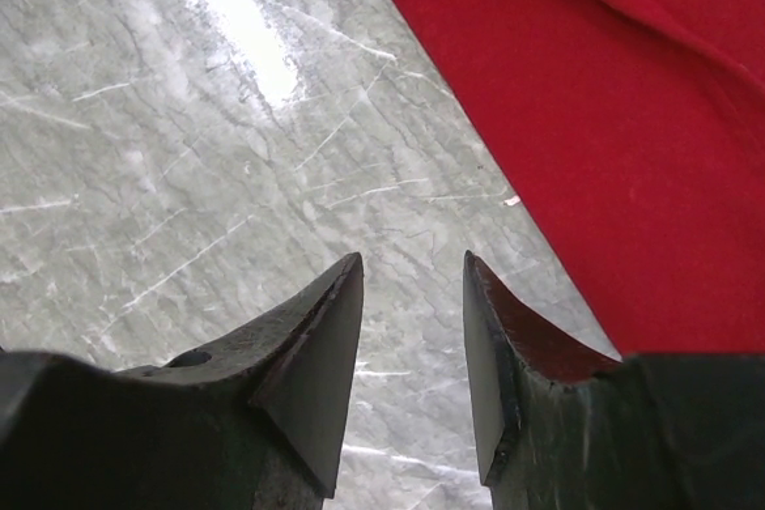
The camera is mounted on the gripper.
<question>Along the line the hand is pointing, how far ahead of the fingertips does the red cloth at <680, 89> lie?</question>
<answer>~9.5 cm</answer>
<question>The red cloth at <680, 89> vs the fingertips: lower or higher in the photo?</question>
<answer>Higher</answer>
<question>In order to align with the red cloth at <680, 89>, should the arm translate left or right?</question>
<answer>Right</answer>
